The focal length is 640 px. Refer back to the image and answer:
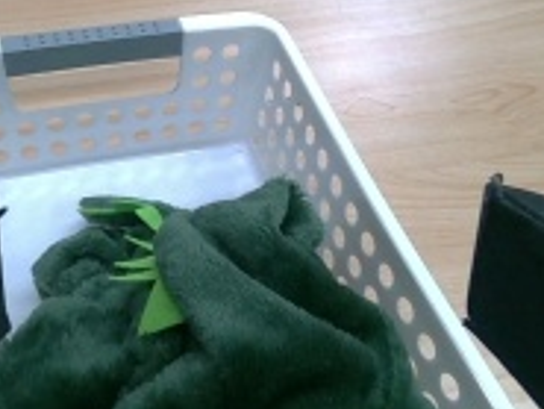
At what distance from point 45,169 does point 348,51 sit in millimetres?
208

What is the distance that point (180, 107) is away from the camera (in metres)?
0.308

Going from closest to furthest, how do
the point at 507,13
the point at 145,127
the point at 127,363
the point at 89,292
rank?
the point at 127,363
the point at 89,292
the point at 145,127
the point at 507,13

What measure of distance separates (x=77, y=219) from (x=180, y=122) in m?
0.070

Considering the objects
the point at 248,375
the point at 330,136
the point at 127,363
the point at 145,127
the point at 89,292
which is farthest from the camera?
the point at 145,127

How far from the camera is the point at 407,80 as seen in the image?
0.404 metres

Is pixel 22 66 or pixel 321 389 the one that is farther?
pixel 22 66

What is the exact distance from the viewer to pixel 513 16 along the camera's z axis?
1.537 ft

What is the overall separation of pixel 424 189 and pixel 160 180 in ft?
0.454

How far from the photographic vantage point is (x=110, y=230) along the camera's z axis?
0.263m

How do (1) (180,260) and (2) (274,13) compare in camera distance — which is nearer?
(1) (180,260)

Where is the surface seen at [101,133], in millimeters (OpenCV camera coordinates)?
(-83, -34, 301)

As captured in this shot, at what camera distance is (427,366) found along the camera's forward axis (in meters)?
0.221

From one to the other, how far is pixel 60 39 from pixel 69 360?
0.143 metres

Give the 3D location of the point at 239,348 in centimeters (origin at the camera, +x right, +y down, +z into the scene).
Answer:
(-0.9, 3.7, 16.8)

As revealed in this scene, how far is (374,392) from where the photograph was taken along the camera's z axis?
0.671ft

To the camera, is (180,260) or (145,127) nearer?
(180,260)

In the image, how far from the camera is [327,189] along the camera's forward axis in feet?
0.868

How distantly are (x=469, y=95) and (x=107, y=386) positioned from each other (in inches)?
11.73

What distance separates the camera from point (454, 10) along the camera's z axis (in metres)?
0.460

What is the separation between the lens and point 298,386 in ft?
0.575

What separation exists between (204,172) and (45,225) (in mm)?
85

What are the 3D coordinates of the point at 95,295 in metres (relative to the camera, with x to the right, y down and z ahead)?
(-0.062, 0.032, 0.219)
